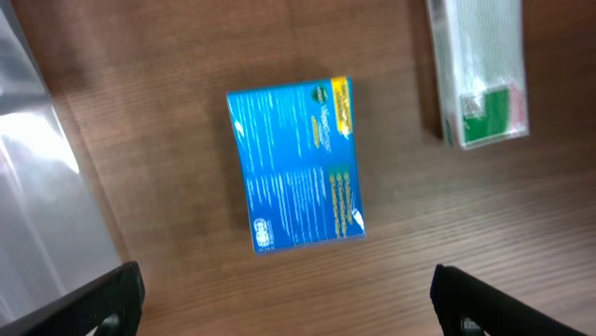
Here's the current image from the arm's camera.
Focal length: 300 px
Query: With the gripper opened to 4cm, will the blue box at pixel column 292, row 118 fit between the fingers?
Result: no
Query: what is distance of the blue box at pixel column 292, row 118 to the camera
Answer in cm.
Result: 19.5
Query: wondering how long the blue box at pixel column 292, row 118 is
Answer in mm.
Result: 109
